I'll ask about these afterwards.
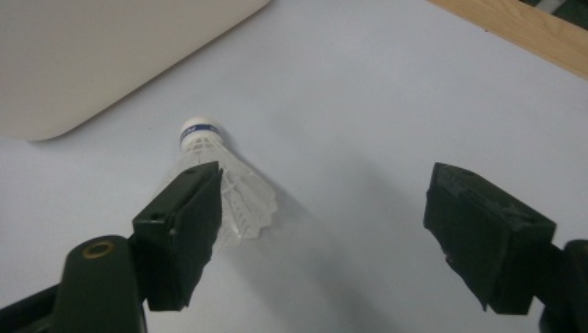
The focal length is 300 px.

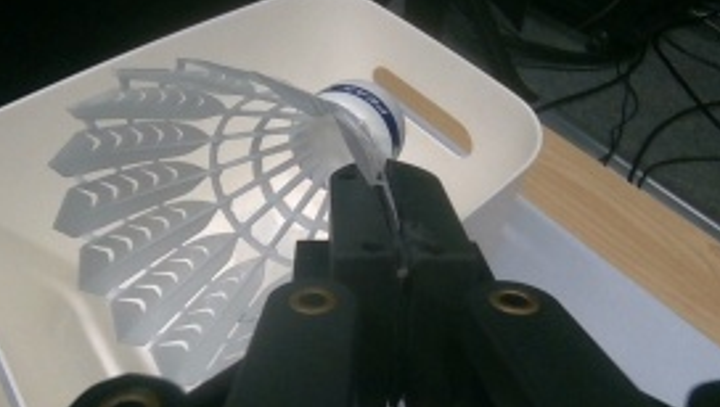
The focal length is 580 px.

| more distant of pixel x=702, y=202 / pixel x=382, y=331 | pixel x=702, y=202 |
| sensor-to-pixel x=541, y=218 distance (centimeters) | 43 |
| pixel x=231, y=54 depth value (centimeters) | 34 |
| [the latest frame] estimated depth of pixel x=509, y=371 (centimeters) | 6 |
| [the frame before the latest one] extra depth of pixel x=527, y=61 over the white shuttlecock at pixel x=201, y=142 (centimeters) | 7 |
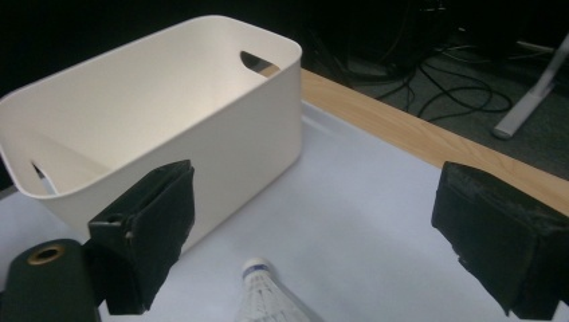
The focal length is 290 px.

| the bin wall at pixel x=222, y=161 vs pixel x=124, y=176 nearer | pixel x=124, y=176 |
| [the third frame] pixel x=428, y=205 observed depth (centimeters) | 32 |
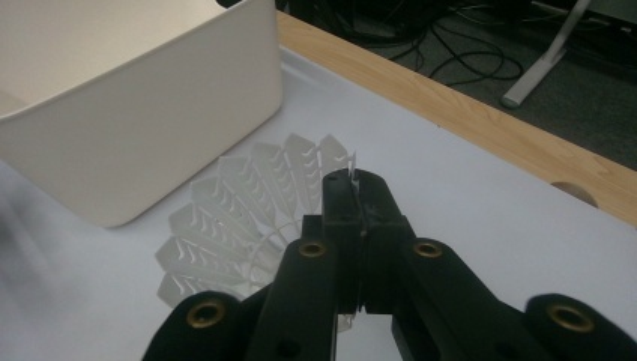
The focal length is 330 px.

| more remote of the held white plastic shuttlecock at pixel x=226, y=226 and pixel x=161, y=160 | pixel x=161, y=160 |
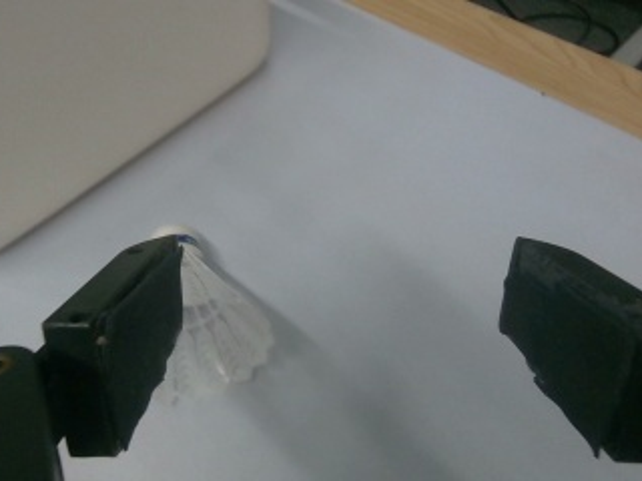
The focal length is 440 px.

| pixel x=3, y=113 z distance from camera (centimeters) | 17 |
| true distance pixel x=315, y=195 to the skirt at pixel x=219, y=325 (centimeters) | 9 |
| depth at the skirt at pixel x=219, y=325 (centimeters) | 20 |
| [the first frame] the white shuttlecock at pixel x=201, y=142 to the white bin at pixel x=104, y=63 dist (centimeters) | 8 |
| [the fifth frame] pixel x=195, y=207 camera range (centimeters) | 24 |
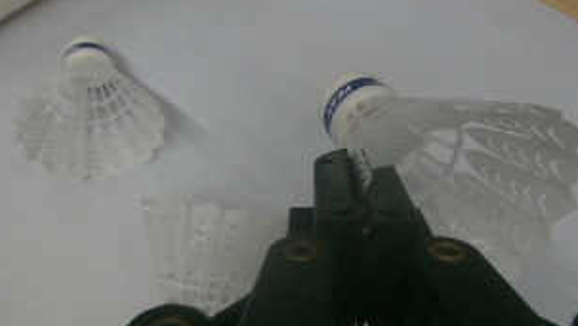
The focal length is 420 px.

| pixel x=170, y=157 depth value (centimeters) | 23 |
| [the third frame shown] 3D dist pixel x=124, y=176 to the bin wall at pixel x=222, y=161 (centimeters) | 9 |
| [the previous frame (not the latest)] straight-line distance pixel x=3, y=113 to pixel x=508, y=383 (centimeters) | 25 |
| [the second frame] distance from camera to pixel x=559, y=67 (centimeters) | 159 |
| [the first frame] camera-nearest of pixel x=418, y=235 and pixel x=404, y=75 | pixel x=418, y=235 |
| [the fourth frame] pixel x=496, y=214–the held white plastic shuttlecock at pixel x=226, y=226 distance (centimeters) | 27 |
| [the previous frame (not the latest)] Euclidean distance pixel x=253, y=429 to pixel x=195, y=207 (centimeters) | 12 |
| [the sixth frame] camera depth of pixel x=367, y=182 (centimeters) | 10 |
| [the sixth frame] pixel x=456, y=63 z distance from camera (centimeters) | 26 |
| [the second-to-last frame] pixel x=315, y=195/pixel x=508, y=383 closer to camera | pixel x=508, y=383 |
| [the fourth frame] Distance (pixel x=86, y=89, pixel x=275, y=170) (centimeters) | 14 |
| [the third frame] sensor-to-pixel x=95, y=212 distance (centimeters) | 20 |
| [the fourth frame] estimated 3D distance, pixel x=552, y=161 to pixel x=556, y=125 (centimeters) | 112 |
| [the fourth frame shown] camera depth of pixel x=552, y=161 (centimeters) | 37 |
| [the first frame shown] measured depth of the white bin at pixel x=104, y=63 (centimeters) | 19 |
